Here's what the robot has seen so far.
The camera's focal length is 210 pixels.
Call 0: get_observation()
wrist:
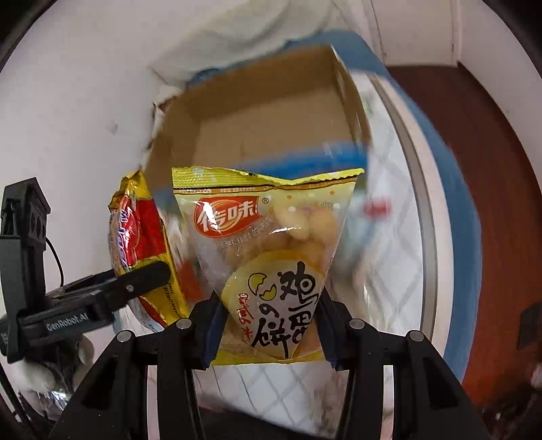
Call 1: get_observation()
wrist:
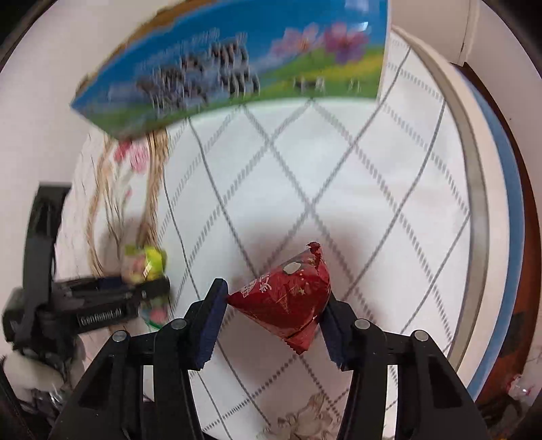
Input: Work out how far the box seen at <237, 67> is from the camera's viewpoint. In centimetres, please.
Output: 13.4 cm
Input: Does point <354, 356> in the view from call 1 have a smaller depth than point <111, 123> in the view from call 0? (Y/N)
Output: Y
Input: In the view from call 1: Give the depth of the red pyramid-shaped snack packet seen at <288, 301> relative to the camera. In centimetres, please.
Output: 8.8 cm
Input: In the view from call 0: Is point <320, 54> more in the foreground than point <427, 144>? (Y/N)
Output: N
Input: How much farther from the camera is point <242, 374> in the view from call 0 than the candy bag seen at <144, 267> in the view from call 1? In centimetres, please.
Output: 9.9 cm
